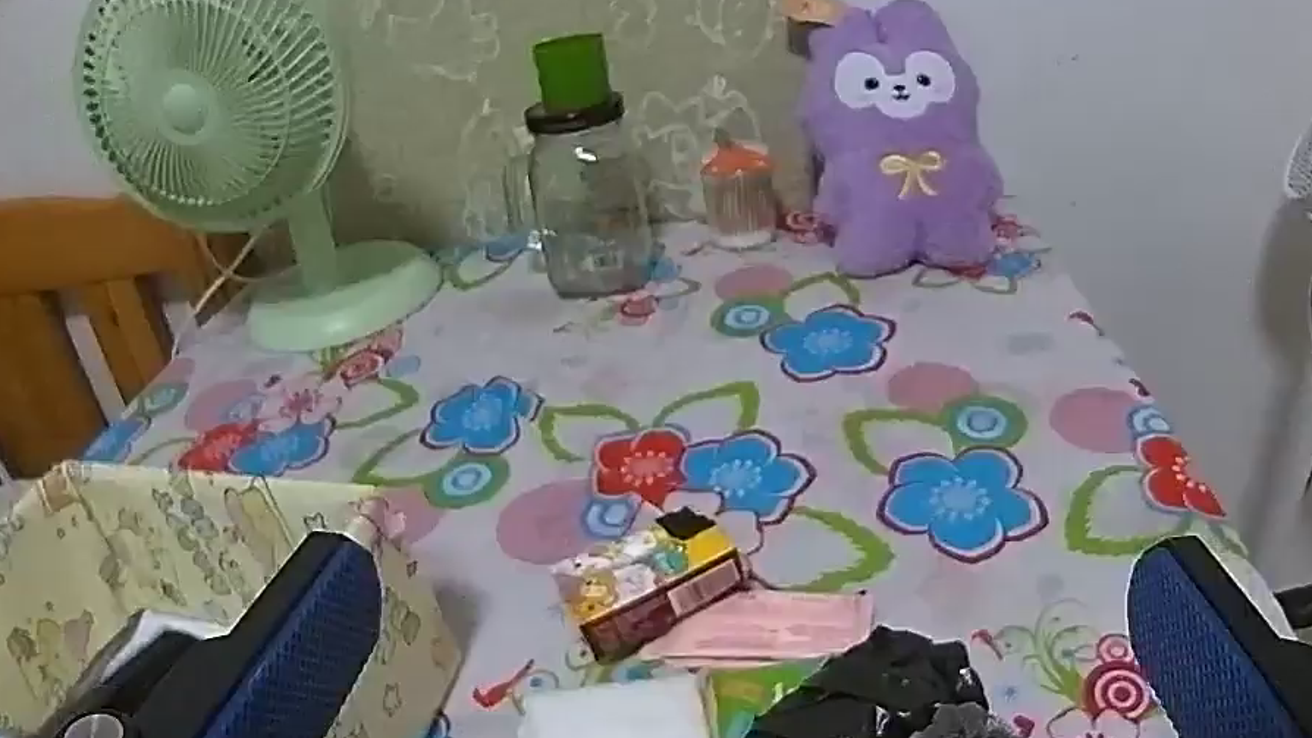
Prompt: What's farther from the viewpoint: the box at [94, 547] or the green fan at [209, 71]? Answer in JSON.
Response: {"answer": "green fan"}

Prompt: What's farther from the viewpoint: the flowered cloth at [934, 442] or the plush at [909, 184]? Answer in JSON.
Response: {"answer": "plush"}

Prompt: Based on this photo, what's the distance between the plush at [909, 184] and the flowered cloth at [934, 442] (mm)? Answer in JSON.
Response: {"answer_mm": 225}

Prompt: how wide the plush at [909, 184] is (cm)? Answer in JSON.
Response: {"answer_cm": 12.0}

